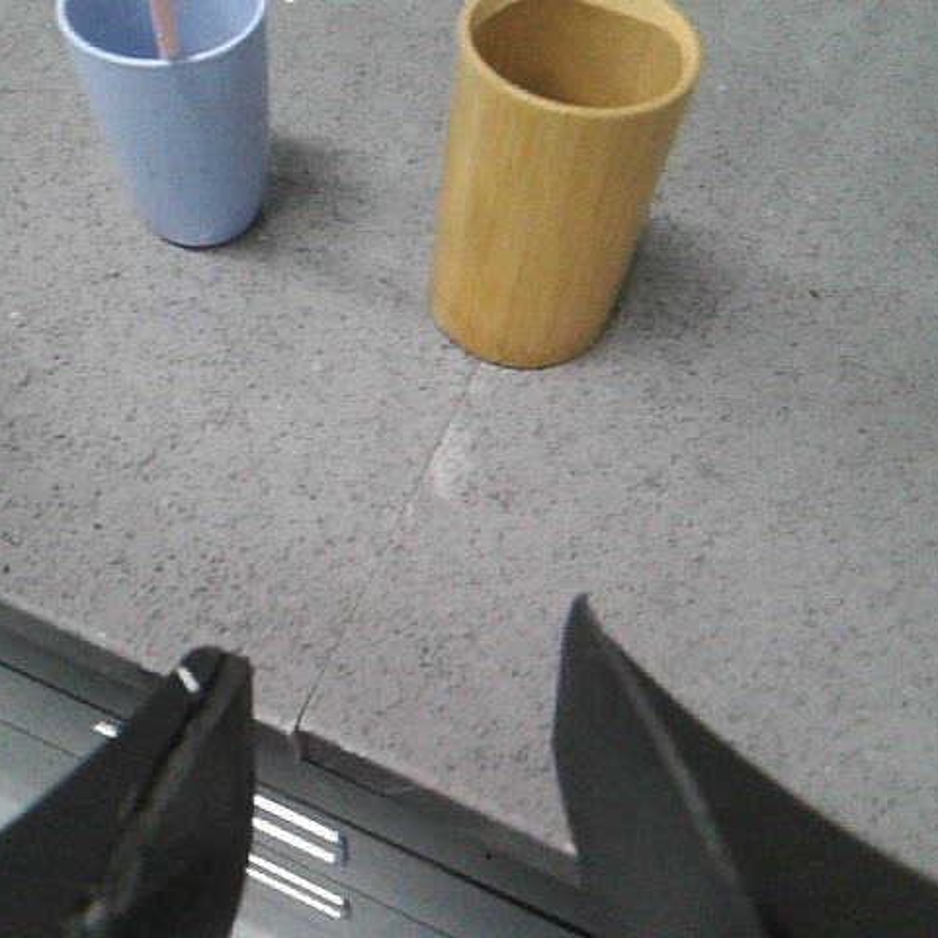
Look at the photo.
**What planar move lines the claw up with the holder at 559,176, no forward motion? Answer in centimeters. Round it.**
5 cm right; 4 cm up

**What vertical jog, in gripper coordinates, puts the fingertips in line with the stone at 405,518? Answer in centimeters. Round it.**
8 cm down

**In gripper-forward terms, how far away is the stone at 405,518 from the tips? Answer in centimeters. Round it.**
24 cm

